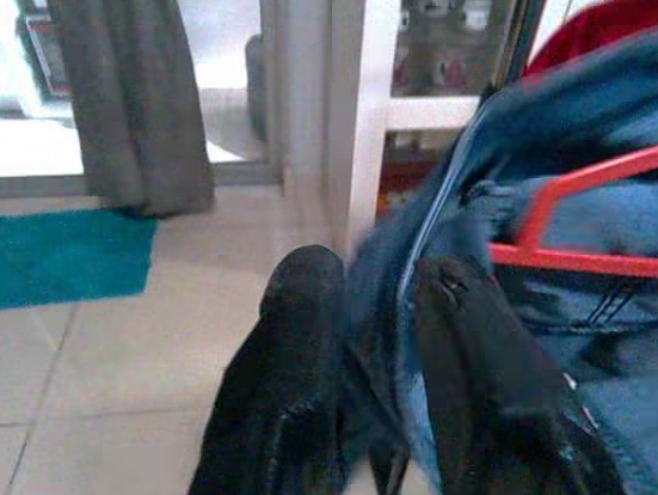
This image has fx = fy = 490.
Can you tell me whether point column 288, row 54 or point column 628, row 305 is closer to the camera? Answer in a sentence.
The nearer one is point column 628, row 305.
which one closer to camera, point column 171, row 16 or point column 281, row 158? Tell me briefly.
Closer: point column 171, row 16
How far does point column 66, row 456 lie from the point of view of this shot (centimetres)? A rough figure will do. Answer in a sentence.
I'd say 86cm.
I'd like the distance from the camera to point column 419, row 324. Answer in centimetres. A rough figure will do. Tell me briefly.
Maybe 9cm.
How far is point column 168, row 433 from me, looking through this camera (centimetres)? A rough figure will do. Tell me briefly.
Roughly 89cm.
